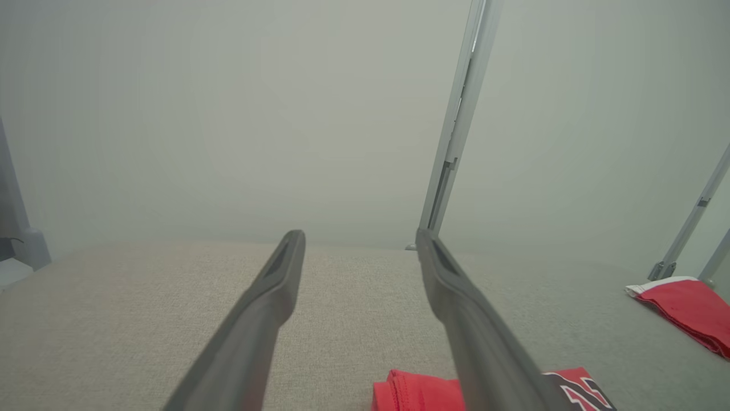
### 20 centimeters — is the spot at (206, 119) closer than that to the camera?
Nope

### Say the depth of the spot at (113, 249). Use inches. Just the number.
15.0

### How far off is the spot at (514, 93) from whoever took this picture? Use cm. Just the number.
68.8

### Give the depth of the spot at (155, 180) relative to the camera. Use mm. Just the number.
606

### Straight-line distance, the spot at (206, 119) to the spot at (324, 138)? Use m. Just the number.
0.250

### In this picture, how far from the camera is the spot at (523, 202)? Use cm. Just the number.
81.3

